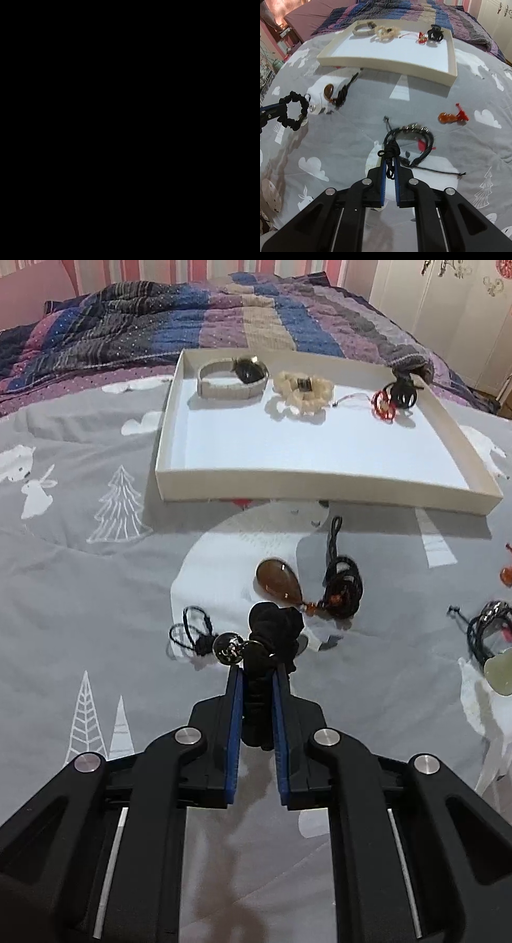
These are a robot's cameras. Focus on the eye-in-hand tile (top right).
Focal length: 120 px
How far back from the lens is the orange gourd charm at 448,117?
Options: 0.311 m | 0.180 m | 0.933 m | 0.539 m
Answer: 0.180 m
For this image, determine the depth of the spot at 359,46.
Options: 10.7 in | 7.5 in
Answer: 10.7 in
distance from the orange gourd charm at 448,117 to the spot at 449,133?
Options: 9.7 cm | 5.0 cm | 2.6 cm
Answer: 2.6 cm
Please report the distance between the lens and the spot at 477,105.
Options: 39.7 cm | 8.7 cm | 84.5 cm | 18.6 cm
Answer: 18.6 cm
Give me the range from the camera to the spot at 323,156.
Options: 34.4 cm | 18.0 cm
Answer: 18.0 cm
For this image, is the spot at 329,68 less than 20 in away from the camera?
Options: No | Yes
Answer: Yes
